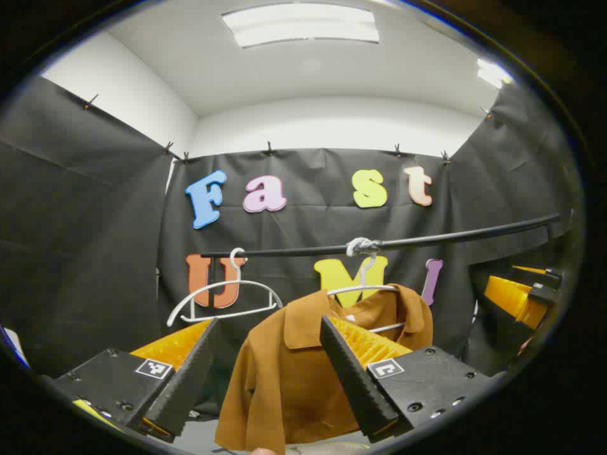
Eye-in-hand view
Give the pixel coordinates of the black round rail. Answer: <439, 239>
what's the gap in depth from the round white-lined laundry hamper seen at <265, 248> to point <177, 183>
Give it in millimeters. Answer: Round white-lined laundry hamper not visible
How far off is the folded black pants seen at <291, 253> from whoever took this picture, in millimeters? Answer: No folded black pants visible
